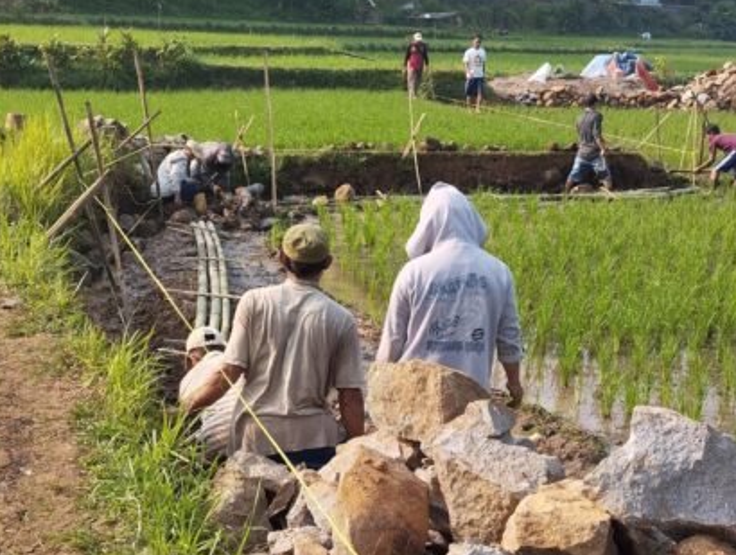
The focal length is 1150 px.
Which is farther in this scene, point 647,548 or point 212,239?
point 212,239

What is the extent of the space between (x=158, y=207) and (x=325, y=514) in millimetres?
8130

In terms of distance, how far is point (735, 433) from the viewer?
5.74m

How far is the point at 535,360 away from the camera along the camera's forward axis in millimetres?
6849

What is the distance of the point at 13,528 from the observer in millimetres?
3873

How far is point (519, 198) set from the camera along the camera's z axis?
12.3 meters

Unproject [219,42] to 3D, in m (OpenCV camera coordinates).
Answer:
(-3.44, -5.42, 26.96)

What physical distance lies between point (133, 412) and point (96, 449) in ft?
0.95

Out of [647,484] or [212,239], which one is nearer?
[647,484]

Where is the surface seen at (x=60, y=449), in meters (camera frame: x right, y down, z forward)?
(-1.25, 0.70, 4.58)

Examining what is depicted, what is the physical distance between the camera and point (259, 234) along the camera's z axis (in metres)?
11.0

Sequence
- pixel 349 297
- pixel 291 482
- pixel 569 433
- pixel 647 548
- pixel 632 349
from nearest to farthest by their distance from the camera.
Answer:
pixel 647 548
pixel 291 482
pixel 569 433
pixel 632 349
pixel 349 297

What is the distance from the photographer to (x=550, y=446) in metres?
5.30

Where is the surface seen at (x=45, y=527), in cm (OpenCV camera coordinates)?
(-111, 86, 388)

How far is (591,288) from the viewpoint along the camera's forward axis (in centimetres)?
804

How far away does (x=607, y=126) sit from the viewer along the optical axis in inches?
751

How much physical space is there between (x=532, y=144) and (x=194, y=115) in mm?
4746

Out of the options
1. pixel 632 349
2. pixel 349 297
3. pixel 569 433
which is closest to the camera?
pixel 569 433

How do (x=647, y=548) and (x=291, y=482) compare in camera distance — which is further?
(x=291, y=482)

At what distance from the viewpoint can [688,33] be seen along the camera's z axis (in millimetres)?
46670

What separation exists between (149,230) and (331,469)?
24.2 feet

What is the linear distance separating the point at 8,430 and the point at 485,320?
2089 millimetres

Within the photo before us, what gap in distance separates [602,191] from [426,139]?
7.21 feet
